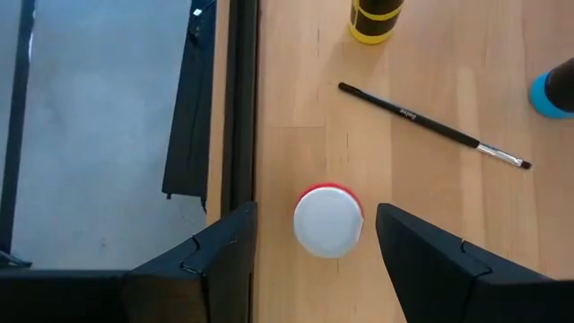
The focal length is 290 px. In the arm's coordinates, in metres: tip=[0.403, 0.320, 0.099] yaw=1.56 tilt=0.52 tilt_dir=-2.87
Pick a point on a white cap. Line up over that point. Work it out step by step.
White cap: at (327, 220)
Spot straight below the gripper: (316, 214)
Offset right in the picture ~ 0.004 m
Offset up in the picture ~ -0.002 m
Picture right, in the arm's axes = (cos(yaw), sin(yaw)) = (cos(1.56), sin(1.56)) = (0.011, 1.000)
Picture up, in the arm's axes = (-sin(yaw), cos(yaw)) = (-1.000, 0.011)
Move = offset right * picture right + offset up * picture up = 0.004 * (0.011, 1.000) + (-0.002) * (-1.000, 0.011) = (0.002, 0.004) m
New position = tip + move = (0.403, 0.320) + (0.002, 0.004) = (0.405, 0.324) m
Length of the move = sqrt(0.002**2 + 0.004**2) = 0.004 m
Lined up already (within 0.02 m)? 0.004 < 0.02, so yes
